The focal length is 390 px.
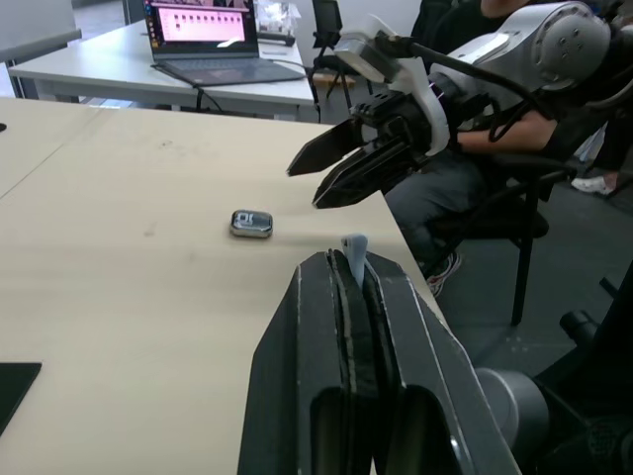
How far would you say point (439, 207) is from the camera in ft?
3.492

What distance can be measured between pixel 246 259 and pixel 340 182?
0.107 metres

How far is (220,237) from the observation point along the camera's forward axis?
0.350 m

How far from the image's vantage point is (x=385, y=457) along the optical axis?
63 mm

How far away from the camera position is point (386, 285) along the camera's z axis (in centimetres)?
7.4

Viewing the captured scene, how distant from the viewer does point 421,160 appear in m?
0.291

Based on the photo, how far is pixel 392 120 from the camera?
0.278 meters

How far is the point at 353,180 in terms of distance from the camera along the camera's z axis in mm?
281

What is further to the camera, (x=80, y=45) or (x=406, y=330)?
(x=80, y=45)

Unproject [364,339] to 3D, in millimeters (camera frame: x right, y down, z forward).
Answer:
(9, 18, 66)

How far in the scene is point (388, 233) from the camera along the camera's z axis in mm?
388

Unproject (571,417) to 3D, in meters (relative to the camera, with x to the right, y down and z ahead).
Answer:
(0.243, 0.170, 0.355)

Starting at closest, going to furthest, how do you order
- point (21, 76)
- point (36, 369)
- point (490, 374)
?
point (36, 369) < point (490, 374) < point (21, 76)

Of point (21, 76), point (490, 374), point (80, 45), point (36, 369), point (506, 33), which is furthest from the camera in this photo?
point (80, 45)

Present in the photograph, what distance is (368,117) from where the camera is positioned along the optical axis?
0.955 ft

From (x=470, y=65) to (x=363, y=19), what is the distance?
0.087 metres

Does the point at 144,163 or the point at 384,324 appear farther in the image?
the point at 144,163

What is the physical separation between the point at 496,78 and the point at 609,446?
1.005 feet

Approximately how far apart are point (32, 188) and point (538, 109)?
464 mm

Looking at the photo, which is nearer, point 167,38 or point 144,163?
point 144,163

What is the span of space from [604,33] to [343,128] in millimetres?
197

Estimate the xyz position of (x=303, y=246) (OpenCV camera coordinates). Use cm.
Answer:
(-0.8, 1.0, 35.0)

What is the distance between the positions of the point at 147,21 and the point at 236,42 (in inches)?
9.67
